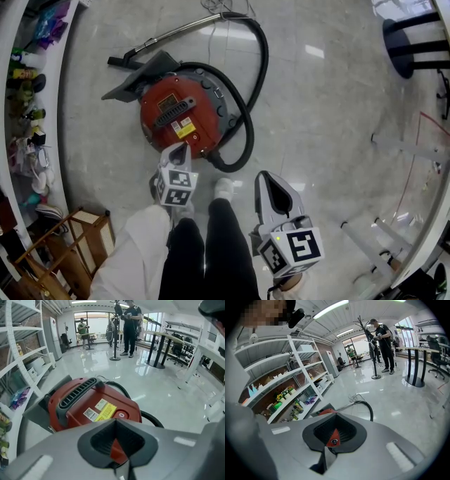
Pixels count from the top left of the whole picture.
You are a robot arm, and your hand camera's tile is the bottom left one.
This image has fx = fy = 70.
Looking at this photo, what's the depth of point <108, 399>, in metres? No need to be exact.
0.18 m.
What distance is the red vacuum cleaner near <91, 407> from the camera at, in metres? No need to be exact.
0.15 m.
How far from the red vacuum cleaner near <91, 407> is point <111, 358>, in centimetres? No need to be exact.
162 cm.
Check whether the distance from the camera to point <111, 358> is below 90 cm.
No.
